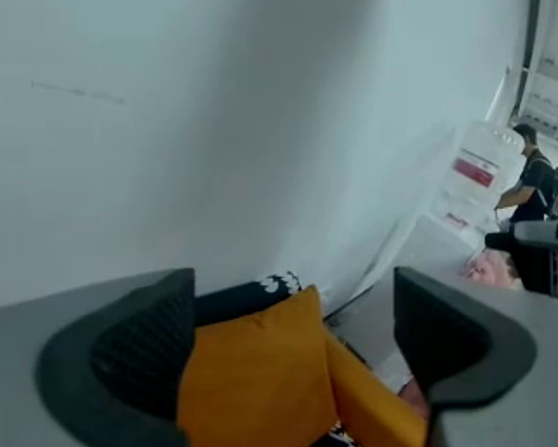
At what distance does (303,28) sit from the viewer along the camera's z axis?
301 millimetres

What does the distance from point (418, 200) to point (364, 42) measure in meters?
1.158

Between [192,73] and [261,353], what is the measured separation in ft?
1.615

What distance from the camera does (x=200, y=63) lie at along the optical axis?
259 millimetres

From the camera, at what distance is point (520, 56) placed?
181.9 centimetres

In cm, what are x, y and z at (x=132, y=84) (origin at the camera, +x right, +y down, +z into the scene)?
(-15.9, -13.7, 23.2)

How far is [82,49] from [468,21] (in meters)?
1.089

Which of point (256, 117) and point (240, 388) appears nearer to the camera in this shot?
point (256, 117)

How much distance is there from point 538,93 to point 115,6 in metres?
5.314

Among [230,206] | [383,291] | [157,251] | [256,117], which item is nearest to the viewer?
[256,117]

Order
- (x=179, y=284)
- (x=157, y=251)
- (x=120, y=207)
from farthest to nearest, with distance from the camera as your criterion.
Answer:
1. (x=157, y=251)
2. (x=120, y=207)
3. (x=179, y=284)

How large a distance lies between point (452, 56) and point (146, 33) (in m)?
0.940

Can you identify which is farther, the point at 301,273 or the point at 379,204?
the point at 379,204

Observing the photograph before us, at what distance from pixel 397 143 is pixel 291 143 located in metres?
0.460

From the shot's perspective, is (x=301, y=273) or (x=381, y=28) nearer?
(x=381, y=28)

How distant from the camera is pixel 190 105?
0.943 feet

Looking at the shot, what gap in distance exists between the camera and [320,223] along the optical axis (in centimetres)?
70.7

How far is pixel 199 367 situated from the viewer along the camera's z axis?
1.418 feet

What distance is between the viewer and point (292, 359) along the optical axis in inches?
21.81

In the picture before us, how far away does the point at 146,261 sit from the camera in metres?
0.408

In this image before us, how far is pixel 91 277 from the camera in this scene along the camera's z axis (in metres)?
0.360

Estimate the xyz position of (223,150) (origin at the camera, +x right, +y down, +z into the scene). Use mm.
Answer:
(-81, -102, 364)

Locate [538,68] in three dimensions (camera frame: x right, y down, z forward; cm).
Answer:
(329.5, -170.0, 201.4)
